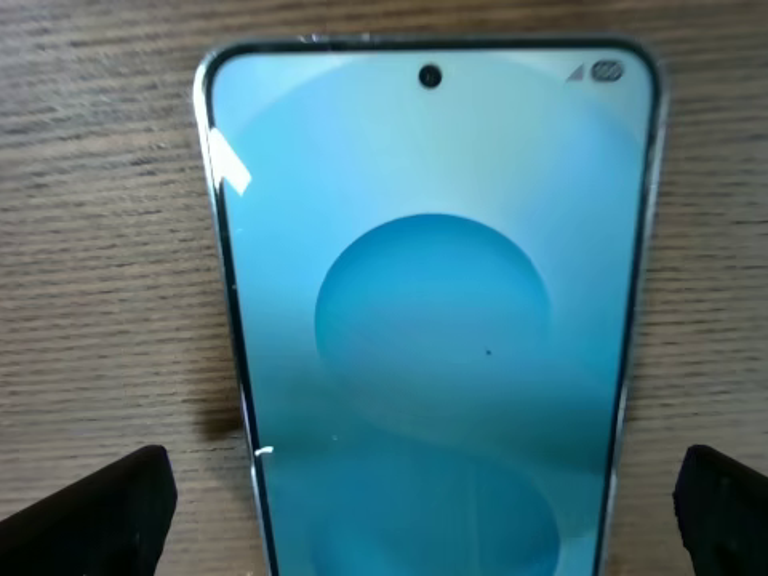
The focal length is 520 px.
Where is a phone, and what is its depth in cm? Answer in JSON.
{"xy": [431, 167], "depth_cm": 8.2}
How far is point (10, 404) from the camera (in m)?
0.102
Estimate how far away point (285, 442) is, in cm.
9.9
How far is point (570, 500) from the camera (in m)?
0.104
